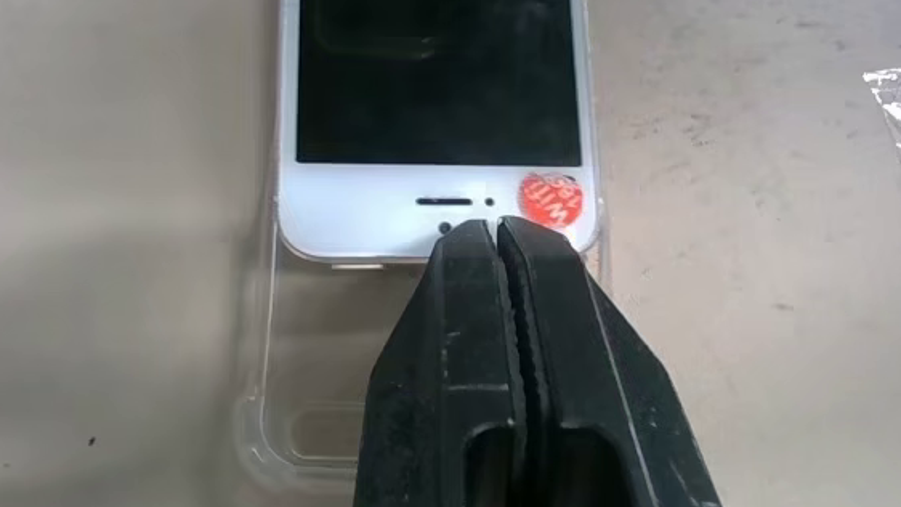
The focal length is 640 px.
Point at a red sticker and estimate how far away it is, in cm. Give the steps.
Location: (552, 198)
Opposite edges: (518, 200), (583, 204)
Apparent span = sqrt((583 - 518)^2 + (204 - 200)^2) = 65 px
True span ≈ 1.1 cm
Depth = focal length * true span / apparent span = 640 * 1.1 / 65 = 10.8 cm
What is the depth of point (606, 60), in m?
0.132
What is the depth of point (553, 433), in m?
0.059
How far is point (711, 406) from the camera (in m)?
0.106
